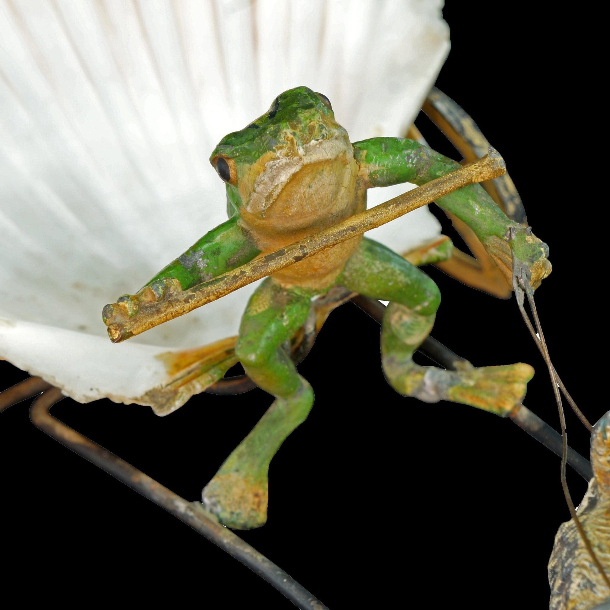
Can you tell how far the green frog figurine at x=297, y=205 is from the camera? around 18.8 cm
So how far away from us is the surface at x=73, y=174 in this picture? around 23.0 cm
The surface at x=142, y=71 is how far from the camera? around 23.2 cm
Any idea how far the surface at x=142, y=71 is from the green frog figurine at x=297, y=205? around 5.3 cm
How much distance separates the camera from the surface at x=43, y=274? around 22.2 cm
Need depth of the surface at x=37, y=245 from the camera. around 22.4 cm
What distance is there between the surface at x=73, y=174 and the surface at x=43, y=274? around 1.6 cm
